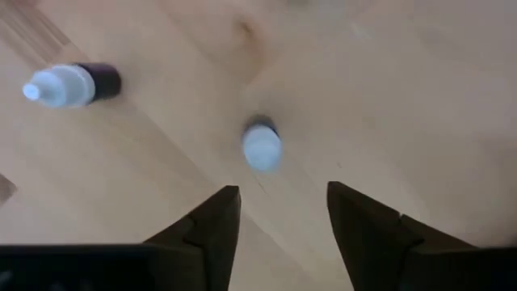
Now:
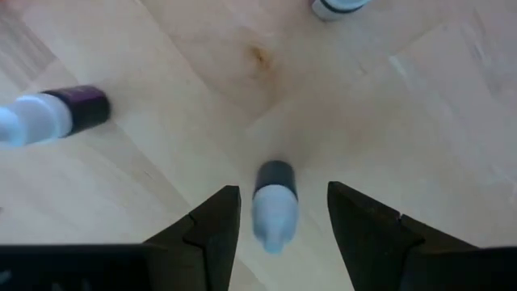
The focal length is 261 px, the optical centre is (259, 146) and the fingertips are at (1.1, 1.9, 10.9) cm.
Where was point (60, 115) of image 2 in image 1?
[87, 82]
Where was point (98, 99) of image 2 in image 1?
[112, 74]
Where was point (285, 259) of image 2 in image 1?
[279, 201]
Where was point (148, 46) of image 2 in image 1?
[152, 25]
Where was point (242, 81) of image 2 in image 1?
[234, 52]
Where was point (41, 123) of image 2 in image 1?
[75, 87]
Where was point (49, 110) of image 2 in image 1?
[80, 77]
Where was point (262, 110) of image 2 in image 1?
[251, 75]
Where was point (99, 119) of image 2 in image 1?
[113, 91]
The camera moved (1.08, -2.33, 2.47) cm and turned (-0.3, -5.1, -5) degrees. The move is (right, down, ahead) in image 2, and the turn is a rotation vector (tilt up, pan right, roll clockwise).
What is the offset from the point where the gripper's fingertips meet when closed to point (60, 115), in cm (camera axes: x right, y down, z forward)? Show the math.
In image 1: (87, 82)
Lens distortion: small
With the camera's turn undone = (87, 82) rotated by (0.3, 5.1, 5) degrees = (124, 71)
Disparity in x = 124 - 60 = 64 px
Pixels from centre = 124 - 259 = -135 px
Depth = (focal length · move right - pixels from centre · move ahead) / disparity = (261 · 1.08 - (-135) · 2.47) / 64 = (281.88 - (-333.45)) / 64 = 615.33 / 64 = 9.6 cm
Right of the camera ≈ -7.5 cm
Down from the camera ≈ -1.1 cm
From the fingertips = (right, down, depth) - fingertips = (-7.5, -1.1, 9.6) - (1.1, 1.9, 10.9) = (-8.6, -3.0, -1.3) cm
If I closed now, would that point be between the fingertips? no
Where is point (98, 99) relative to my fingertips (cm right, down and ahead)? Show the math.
In image 1: (112, 74)
Lens distortion: small
With the camera's turn undone = (112, 74) rotated by (0.3, 5.1, 5) degrees = (147, 65)
Disparity in x = 147 - 98 = 49 px
Pixels from centre = 147 - 259 = -112 px
Depth = (focal length · move right - pixels from centre · move ahead) / disparity = (261 · 1.08 - (-112) · 2.47) / 49 = (281.88 - (-276.64)) / 49 = 558.52 / 49 = 11.4 cm
Right of the camera = (x - centre x) · depth / focal length = (98 - 259) · 11.4 / 261 = -7.0 cm
Down from the camera = (y - centre y) · depth / focal length = (99 - 146) · 11.4 / 261 = -2.1 cm
From the fingertips = (right, down, depth) - fingertips = (-7.0, -2.1, 11.4) - (1.1, 1.9, 10.9) = (-8.1, -4.0, 0.5) cm
If I closed now, would that point be between the fingertips? no
